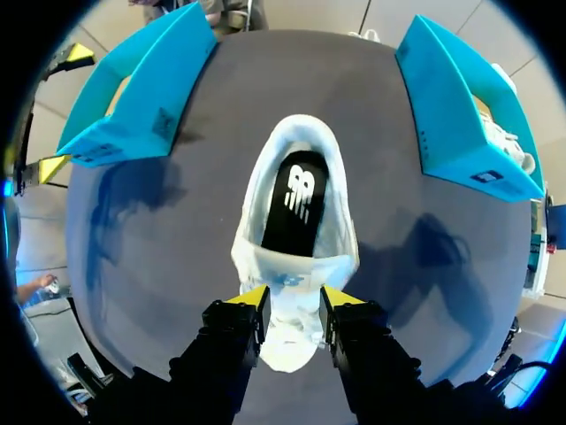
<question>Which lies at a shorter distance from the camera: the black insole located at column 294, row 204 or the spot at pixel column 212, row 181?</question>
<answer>black insole located at column 294, row 204</answer>
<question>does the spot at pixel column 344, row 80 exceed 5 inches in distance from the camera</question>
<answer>yes</answer>
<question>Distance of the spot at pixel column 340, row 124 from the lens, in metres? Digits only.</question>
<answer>0.245</answer>
